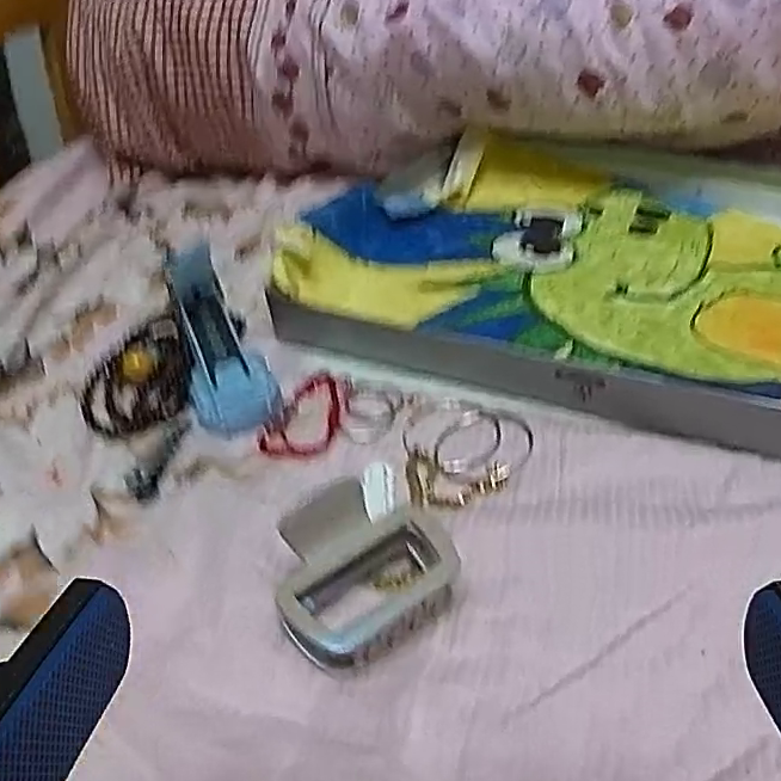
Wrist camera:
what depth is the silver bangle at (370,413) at about 0.352 metres
